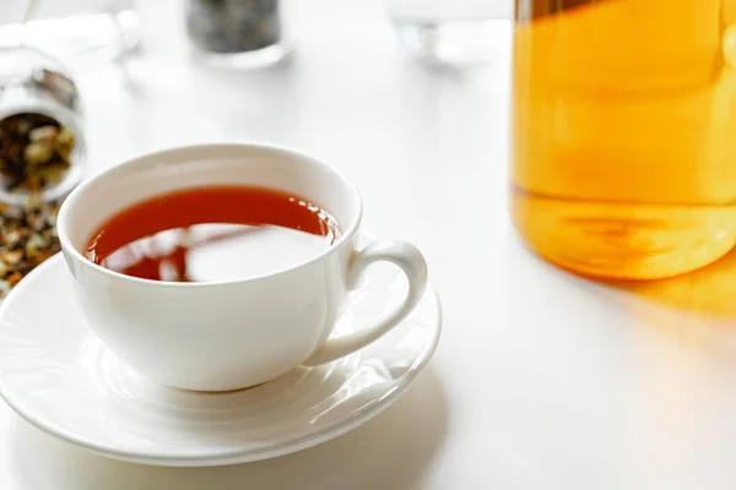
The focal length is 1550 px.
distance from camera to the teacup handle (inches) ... 19.3
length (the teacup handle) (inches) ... 1.9
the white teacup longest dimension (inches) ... 4.3
